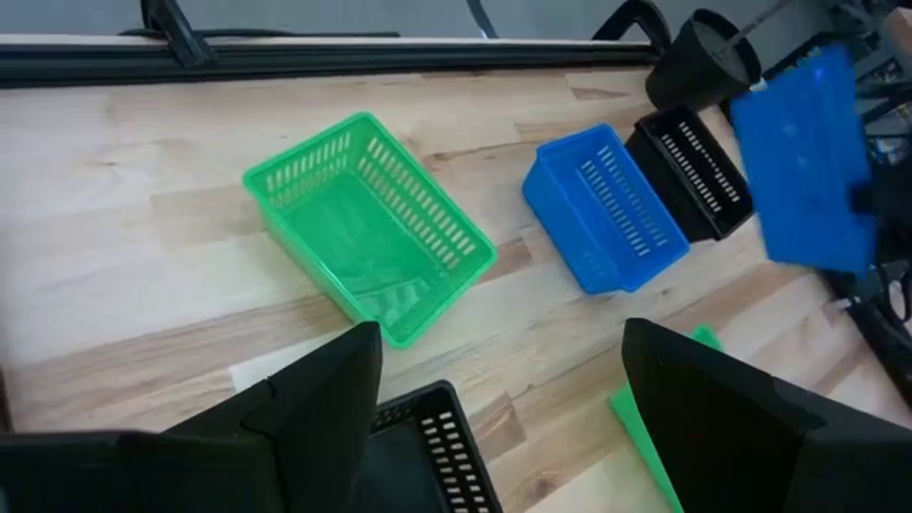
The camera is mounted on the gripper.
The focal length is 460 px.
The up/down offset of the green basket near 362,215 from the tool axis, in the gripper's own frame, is 1.5 inches down.
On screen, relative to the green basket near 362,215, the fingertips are lower.
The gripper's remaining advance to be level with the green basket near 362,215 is 10.6 inches.
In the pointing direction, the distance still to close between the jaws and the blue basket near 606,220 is 15.3 inches.
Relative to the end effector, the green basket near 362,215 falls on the left.
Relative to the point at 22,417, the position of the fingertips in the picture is higher.
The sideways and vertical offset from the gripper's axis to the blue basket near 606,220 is 5.7 inches right and 2.9 inches down.
